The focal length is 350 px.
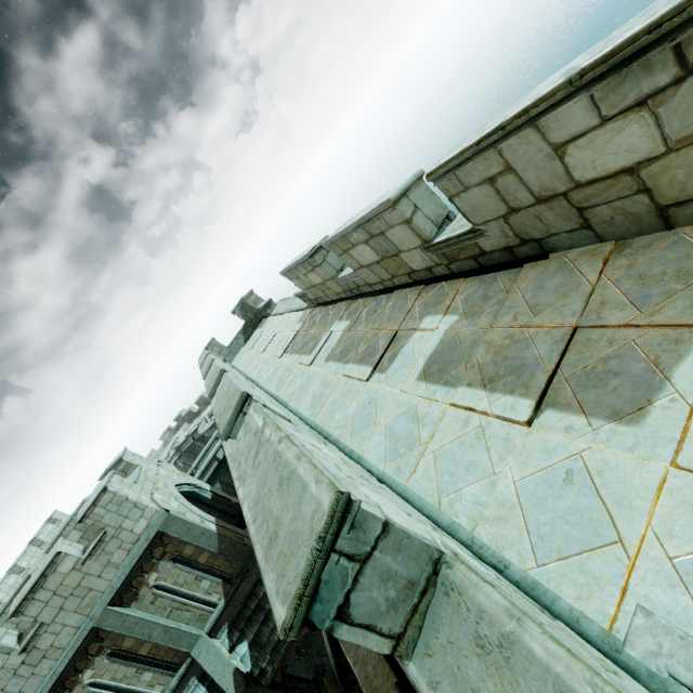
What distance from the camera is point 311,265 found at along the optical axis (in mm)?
7473

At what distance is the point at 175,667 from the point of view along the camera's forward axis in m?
12.2

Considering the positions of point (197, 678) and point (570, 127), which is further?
point (197, 678)

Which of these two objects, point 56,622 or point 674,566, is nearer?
point 674,566

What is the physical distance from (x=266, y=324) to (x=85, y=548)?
9.65m

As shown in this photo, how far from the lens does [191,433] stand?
132 feet

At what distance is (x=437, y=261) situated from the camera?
4742 millimetres

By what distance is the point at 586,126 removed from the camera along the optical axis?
234 centimetres

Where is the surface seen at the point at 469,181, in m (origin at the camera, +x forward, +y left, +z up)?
(3.27, -1.16, 1.56)

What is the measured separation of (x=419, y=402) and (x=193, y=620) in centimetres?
1380

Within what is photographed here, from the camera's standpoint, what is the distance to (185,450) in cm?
4250

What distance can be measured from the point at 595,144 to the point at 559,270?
1.13 metres

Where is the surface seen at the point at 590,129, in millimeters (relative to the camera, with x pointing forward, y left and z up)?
(2357, -1661, 1477)

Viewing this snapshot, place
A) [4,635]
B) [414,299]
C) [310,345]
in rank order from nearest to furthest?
[414,299] < [310,345] < [4,635]

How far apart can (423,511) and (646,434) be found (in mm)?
1608

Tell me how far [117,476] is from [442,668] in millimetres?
13380

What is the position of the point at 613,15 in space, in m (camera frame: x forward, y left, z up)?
(75.62, -58.25, 72.20)

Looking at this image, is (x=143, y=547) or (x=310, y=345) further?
(x=143, y=547)

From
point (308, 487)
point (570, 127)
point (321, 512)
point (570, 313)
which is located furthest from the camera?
point (570, 313)

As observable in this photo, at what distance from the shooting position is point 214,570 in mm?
12359

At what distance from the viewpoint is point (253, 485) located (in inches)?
98.0

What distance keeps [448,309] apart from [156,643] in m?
14.6

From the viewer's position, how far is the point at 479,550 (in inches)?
90.3
